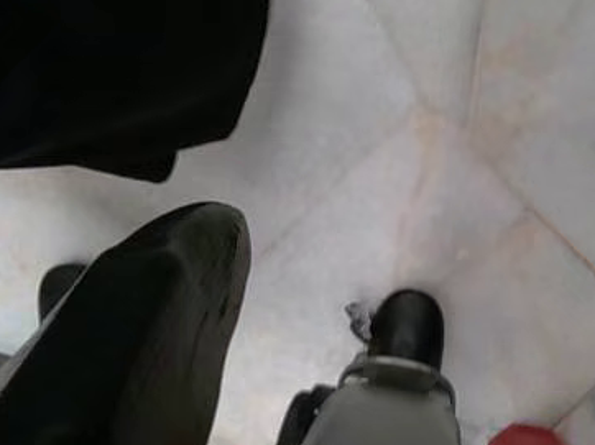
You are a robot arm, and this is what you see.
Input: What's the depth to point x=556, y=383?
1: 52.4 inches 2: 11.6 inches 3: 24.6 inches 4: 111.6 inches
Output: 3
Input: i need the depth for point x=393, y=288
1: 7.3 inches 2: 3.9 inches 3: 25.5 inches 4: 13.7 inches
Output: 3
Input: Camera-to-point x=61, y=266 range?
1: 14.9 inches 2: 27.8 inches
Output: 2
Input: Estimate the camera's range to point x=5, y=281.
1: 41.0 inches 2: 13.7 inches 3: 28.5 inches 4: 19.8 inches
Output: 3
Input: need distance point x=316, y=294 to point x=61, y=266
1: 7.2 inches 2: 10.3 inches 3: 14.7 inches
Output: 2
Input: I'd like the distance from the camera to point x=316, y=294.
1: 17.5 inches 2: 26.1 inches
Output: 2
Input: How far back from the lens is point x=574, y=122?
1: 23.8 inches 2: 47.2 inches 3: 93.6 inches
Output: 1
Input: Give me the depth of point x=536, y=437.
1: 23.4 inches 2: 34.9 inches
Output: 1
